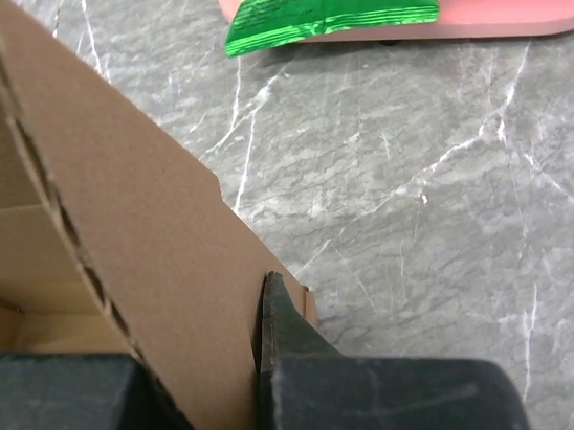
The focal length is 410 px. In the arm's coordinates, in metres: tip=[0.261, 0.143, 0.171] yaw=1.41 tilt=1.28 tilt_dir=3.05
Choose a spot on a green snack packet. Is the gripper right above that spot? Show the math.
Green snack packet: at (278, 16)
Going straight down, the gripper lands at: (260, 285)
Error right in the image ≈ -0.017 m (as if seen from straight overhead; perspective puts the point's pixel right of the landing spot)
Error up in the image ≈ 0.270 m
Image right, in the arm's axes = (cos(yaw), sin(yaw)) = (cos(1.41), sin(1.41)) = (0.160, 0.987)
Image up, in the arm's axes = (-sin(yaw), cos(yaw)) = (-0.987, 0.160)
Move = error right × image right + error up × image up = -0.017 × (0.160, 0.987) + 0.270 × (-0.987, 0.160) = (-0.269, 0.026) m
Target = tip + move = (0.261, 0.143) + (-0.269, 0.026) = (-0.008, 0.169) m
Length of the move = √((-0.269)² + 0.026²) = 0.270 m
Lined up (within 0.02 m)? 0.270 ≥ 0.02, so no
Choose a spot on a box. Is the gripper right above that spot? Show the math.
Box: at (84, 235)
Going straight down, the gripper lands at: (260, 285)
Error right in the image ≈ 0.001 m
Error up in the image ≈ -0.021 m (as if seen from straight overhead; perspective puts the point's pixel above the landing spot)
Image right, in the arm's axes = (cos(yaw), sin(yaw)) = (cos(1.41), sin(1.41)) = (0.160, 0.987)
Image up, in the arm's axes = (-sin(yaw), cos(yaw)) = (-0.987, 0.160)
Move = error right × image right + error up × image up = 0.001 × (0.160, 0.987) + (-0.021) × (-0.987, 0.160) = (0.021, -0.002) m
Target = tip + move = (0.261, 0.143) + (0.021, -0.002) = (0.282, 0.141) m
Length of the move = √(0.021² + (-0.002)²) = 0.021 m
Lined up (within 0.02 m)? 0.021 ≥ 0.02, so no
